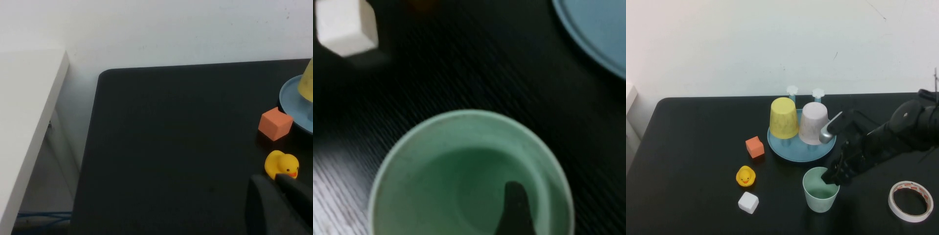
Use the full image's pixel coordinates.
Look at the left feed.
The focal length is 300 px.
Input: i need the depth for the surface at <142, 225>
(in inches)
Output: In camera coordinates, the surface at <142, 225> has a depth of 16.7 in.
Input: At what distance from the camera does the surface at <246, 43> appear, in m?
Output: Seen from the camera, the surface at <246, 43> lies at a depth of 0.732 m.
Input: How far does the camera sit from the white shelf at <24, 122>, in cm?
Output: The depth of the white shelf at <24, 122> is 52.1 cm.
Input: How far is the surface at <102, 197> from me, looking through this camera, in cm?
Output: In camera coordinates, the surface at <102, 197> has a depth of 46.0 cm.
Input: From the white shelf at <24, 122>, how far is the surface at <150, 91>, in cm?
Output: The direct distance between the white shelf at <24, 122> and the surface at <150, 91> works out to 27.5 cm.
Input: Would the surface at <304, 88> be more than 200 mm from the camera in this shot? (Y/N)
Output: Y
